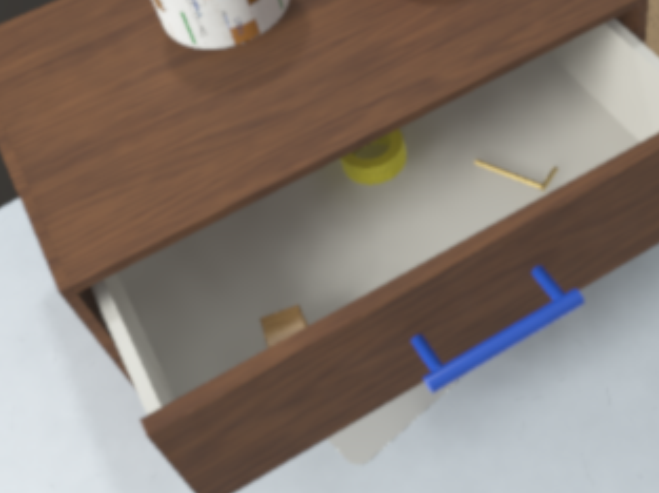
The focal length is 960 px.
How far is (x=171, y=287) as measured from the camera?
69.0 cm

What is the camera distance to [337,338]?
52.7 cm

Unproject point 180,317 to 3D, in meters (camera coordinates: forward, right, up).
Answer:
(0.674, -0.100, -0.048)

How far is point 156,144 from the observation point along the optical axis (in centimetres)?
61.8

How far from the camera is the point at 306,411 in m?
0.56

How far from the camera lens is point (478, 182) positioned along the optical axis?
2.260 feet

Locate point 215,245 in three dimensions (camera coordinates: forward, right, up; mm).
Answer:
(705, -80, 1)

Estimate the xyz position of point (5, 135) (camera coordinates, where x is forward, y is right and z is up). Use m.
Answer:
(0.649, -0.206, 0.072)

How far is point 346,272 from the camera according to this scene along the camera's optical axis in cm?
66.6

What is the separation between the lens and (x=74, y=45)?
0.69 m

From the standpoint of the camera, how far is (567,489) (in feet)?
2.20

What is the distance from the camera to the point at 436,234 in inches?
26.34
